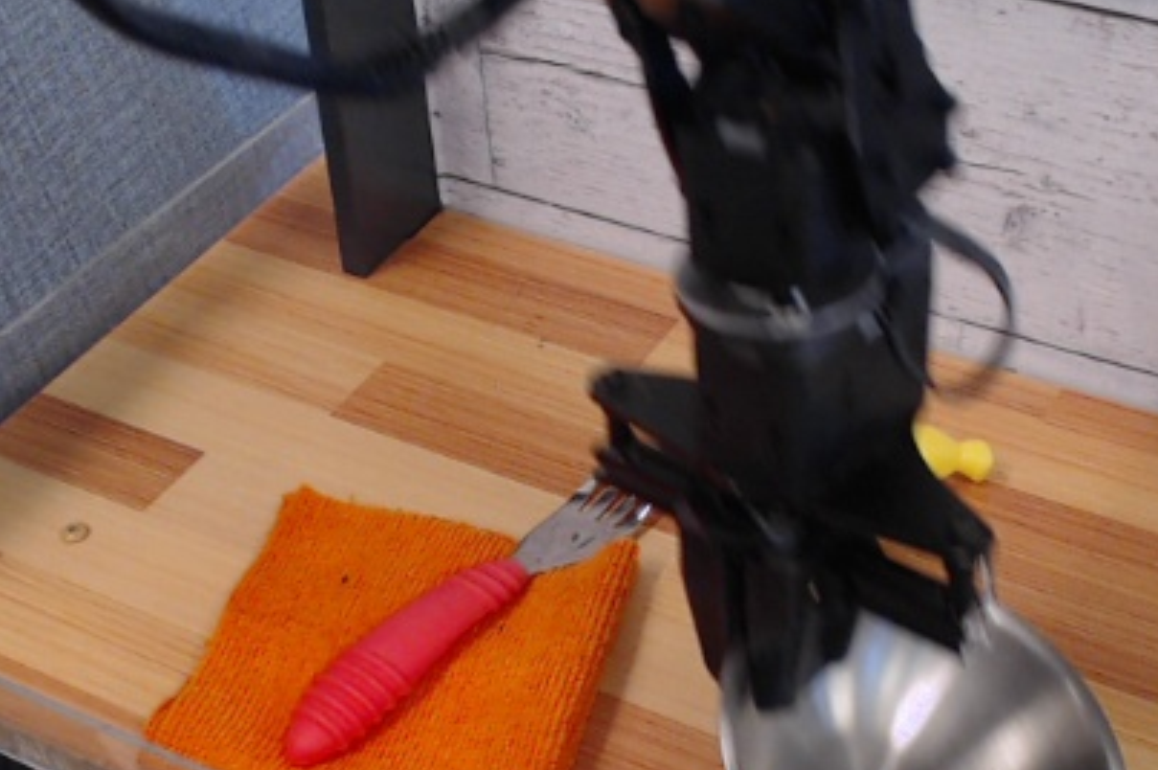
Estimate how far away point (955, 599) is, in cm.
35.1
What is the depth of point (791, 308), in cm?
32.4
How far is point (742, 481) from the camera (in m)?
0.36
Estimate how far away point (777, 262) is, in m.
0.32
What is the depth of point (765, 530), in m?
0.38
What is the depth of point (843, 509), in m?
0.35
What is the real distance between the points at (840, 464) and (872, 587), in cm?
2.7
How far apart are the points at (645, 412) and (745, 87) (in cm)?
8.3
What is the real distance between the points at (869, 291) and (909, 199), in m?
0.02
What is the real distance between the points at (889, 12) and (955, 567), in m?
0.11
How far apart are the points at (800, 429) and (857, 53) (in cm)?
7.9
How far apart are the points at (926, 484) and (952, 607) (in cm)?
2.6
